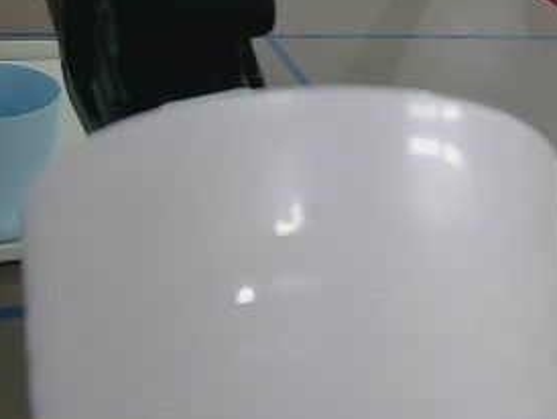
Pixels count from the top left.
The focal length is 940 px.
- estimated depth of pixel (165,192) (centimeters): 12
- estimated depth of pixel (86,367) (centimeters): 12
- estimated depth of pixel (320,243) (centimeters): 11
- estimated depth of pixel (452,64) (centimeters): 89
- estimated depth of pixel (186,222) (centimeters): 12
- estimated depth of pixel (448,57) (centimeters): 91
